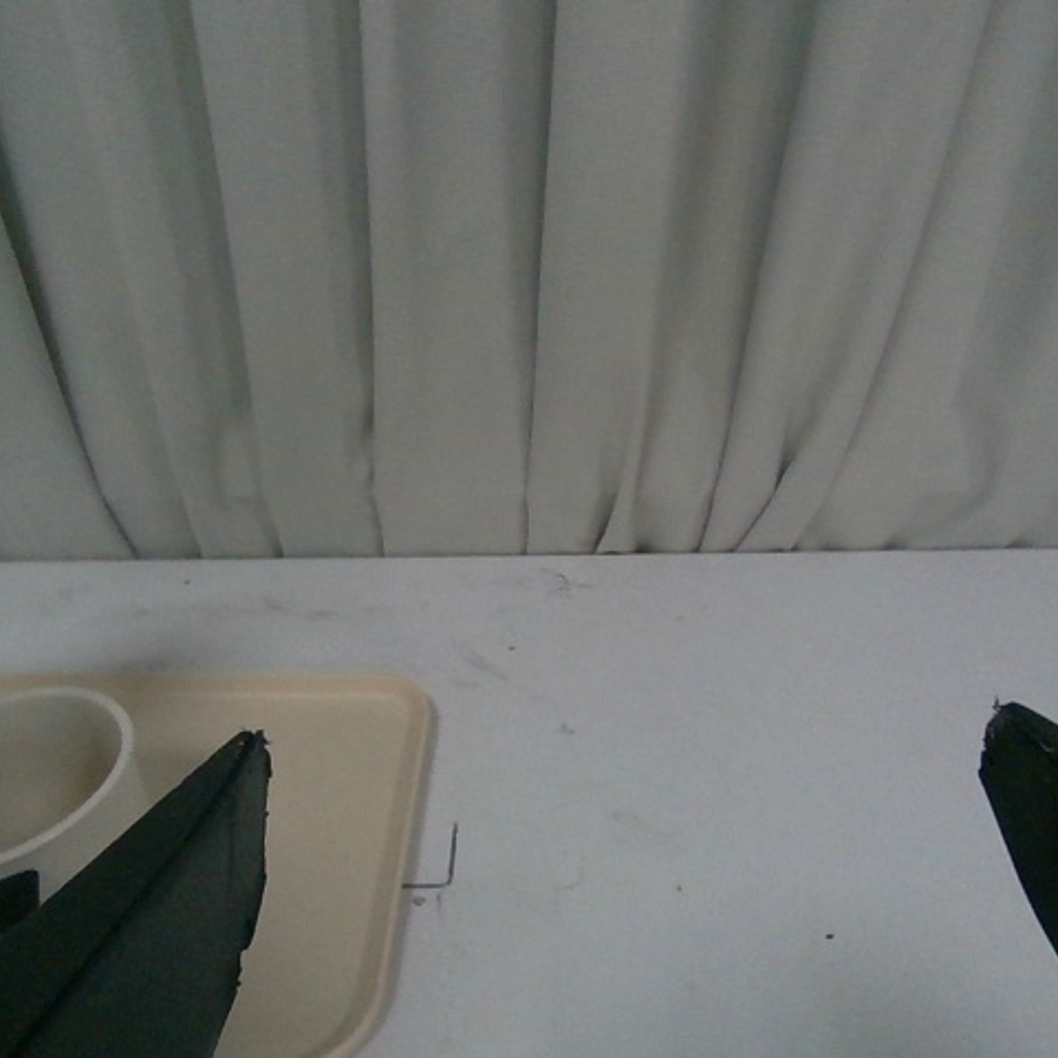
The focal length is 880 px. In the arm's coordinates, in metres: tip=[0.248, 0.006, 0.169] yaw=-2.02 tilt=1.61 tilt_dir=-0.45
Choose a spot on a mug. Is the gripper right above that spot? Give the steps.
Mug: at (16, 759)
Spot straight below the gripper: below the image
Gap right in the image ≈ -0.231 m
Gap up in the image ≈ 0.214 m
Image right, in the arm's axes = (cos(yaw), sin(yaw)) = (cos(-2.02), sin(-2.02)) = (-0.434, -0.901)
Image up, in the arm's axes = (-sin(yaw), cos(yaw)) = (0.901, -0.434)
Move = gap right · image right + gap up · image up = -0.231 · (-0.434, -0.901) + 0.214 · (0.901, -0.434) = (0.293, 0.115) m
New position = tip + move = (0.248, 0.006) + (0.293, 0.115) = (0.541, 0.121) m
Distance to move = √(0.293² + 0.115²) = 0.315 m
Lined up (within 0.02 m)? 0.315 ≥ 0.02, so no
